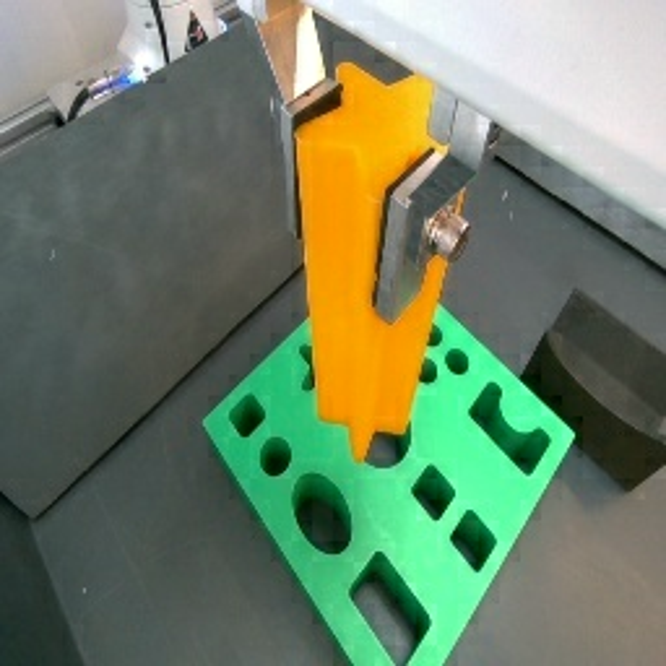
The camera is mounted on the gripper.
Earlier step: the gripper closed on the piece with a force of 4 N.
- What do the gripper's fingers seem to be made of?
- Metal with dark pads
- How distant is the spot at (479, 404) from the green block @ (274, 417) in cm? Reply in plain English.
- The straight-line distance between the green block @ (274, 417) and the spot at (479, 404) is 19.4 centimetres.
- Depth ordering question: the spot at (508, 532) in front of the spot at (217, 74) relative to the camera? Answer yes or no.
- Yes.
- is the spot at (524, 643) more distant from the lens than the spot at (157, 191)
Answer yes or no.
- No.
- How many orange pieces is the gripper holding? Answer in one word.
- One
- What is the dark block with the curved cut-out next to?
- It is next to the green board with holes.
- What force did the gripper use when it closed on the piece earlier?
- It closed with a force of 4 N.
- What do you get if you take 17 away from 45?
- Twenty-eight
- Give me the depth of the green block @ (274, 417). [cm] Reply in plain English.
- The green block @ (274, 417) lies at roughly 35.5 centimetres from the camera.
